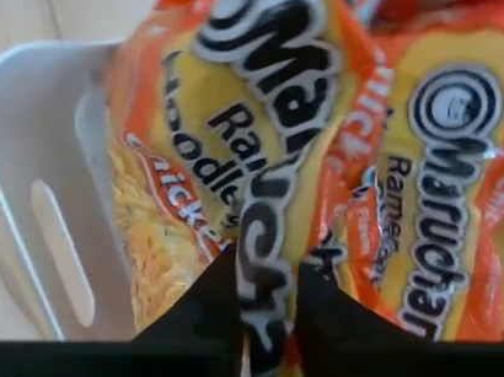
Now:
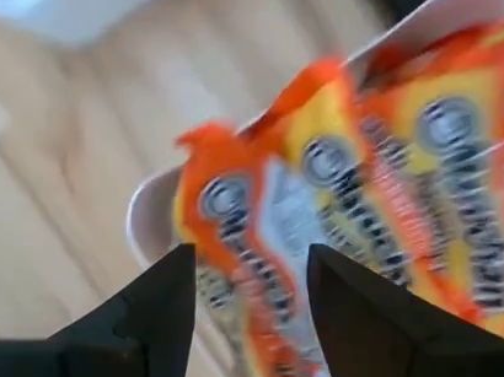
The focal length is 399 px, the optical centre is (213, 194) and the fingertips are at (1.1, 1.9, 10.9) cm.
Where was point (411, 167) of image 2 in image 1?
[388, 143]
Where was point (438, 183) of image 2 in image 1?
[410, 175]
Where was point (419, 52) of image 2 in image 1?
[442, 5]
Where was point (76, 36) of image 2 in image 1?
out of view
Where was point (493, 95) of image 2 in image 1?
out of view
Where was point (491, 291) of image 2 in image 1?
[417, 323]
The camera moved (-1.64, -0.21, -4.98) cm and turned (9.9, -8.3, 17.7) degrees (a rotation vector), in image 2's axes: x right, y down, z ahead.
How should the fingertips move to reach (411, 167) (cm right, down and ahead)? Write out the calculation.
Match in image 1: (388, 143)
Lens distortion: small
Without the rotation = (388, 143) rotated by (-9.9, 8.3, -17.7) degrees = (442, 147)
Disparity in x = 442 - 411 = 31 px
Pixels from centre = 442 - 213 = 229 px
Depth = (focal length * move right - pixels from centre * move ahead) / disparity = (399 * (-1.64) - 229 * (-4.98)) / 31 = (-654.36 - (-1140.42)) / 31 = 486.06 / 31 = 15.7 cm
Right of the camera = (x - centre x) * depth / focal length = (411 - 213) * 15.7 / 399 = 7.8 cm
Down from the camera = (y - centre y) * depth / focal length = (167 - 194) * 15.7 / 399 = -1.1 cm
Offset = (right, down, depth) - fingertips = (7.8, -1.1, 15.7) - (1.1, 1.9, 10.9) = (6.7, -3.0, 4.8) cm
Would the fingertips close on that exact spot? no
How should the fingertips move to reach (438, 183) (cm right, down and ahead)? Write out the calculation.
Match in image 1: (410, 175)
Lens distortion: small
Without the rotation = (410, 175) rotated by (-9.9, 8.3, -17.7) degrees = (480, 171)
Disparity in x = 480 - 438 = 42 px
Pixels from centre = 480 - 213 = 267 px
Depth = (focal length * move right - pixels from centre * move ahead) / disparity = (399 * (-1.64) - 267 * (-4.98)) / 42 = (-654.36 - (-1329.66)) / 42 = 675.3 / 42 = 16.1 cm
Right of the camera = (x - centre x) * depth / focal length = (438 - 213) * 16.1 / 399 = 9.1 cm
Down from the camera = (y - centre y) * depth / focal length = (183 - 194) * 16.1 / 399 = -0.4 cm
Offset = (right, down, depth) - fingertips = (9.1, -0.4, 16.1) - (1.1, 1.9, 10.9) = (8.0, -2.3, 5.2) cm
Would the fingertips close on that exact spot? no
